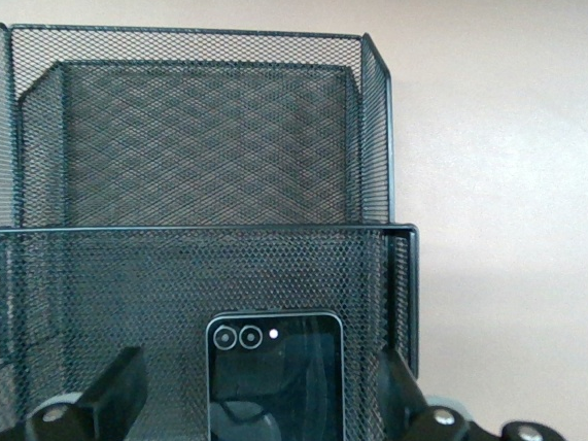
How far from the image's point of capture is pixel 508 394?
367 mm

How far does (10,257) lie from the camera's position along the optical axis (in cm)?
25.9

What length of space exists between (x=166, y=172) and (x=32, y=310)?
0.467 ft

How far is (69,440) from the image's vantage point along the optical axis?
0.316 ft

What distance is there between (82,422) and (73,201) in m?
0.27

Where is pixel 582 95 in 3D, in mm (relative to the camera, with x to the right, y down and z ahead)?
(268, -116, 366)

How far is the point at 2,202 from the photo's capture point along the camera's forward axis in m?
0.26

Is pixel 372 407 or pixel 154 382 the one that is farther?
pixel 154 382

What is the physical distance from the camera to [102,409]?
0.377 feet

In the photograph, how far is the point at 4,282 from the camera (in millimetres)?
256

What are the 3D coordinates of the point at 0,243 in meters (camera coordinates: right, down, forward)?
(-0.187, 0.015, 0.250)

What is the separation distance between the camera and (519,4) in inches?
14.14

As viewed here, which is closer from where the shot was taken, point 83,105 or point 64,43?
point 64,43

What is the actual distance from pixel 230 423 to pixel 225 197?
18.2 centimetres

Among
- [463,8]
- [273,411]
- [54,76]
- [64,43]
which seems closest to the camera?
[273,411]

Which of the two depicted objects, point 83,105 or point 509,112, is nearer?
point 83,105

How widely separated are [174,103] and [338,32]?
0.511 feet

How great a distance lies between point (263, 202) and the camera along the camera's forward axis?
1.125 ft

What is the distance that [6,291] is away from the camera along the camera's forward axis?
0.26 meters

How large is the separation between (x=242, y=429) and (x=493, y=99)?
1.108ft

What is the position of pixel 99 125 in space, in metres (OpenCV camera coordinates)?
(-0.162, -0.080, 0.329)

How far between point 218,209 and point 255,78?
116 mm

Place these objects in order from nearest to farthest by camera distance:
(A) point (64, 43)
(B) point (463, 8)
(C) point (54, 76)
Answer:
(A) point (64, 43) < (C) point (54, 76) < (B) point (463, 8)
